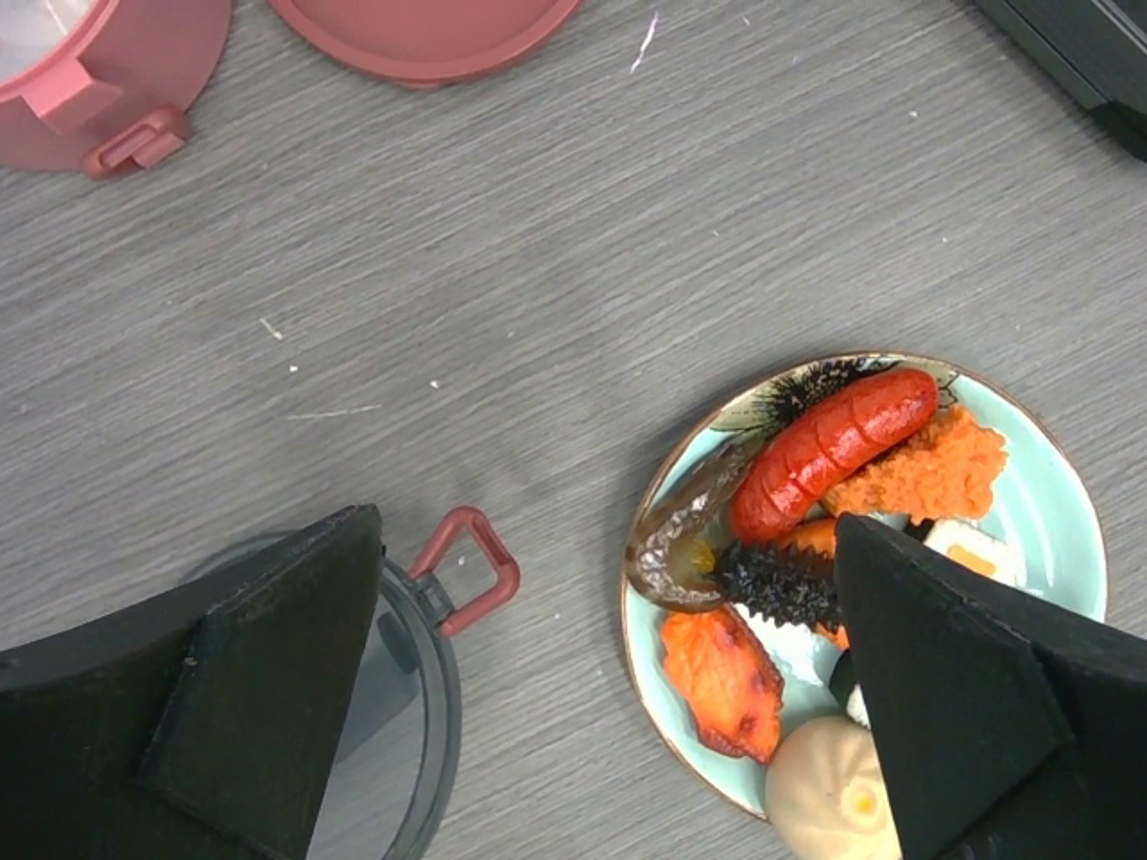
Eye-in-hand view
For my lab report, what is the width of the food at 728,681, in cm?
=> 3.6 centimetres wide.
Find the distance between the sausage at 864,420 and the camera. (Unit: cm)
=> Somewhere near 28.5 centimetres.
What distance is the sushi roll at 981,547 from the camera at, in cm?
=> The sushi roll at 981,547 sits about 30.2 centimetres away.
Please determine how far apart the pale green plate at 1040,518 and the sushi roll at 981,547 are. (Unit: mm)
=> About 36 millimetres, straight-line.
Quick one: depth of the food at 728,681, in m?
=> Maybe 0.299 metres.
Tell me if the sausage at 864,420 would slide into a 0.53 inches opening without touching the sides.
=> No.
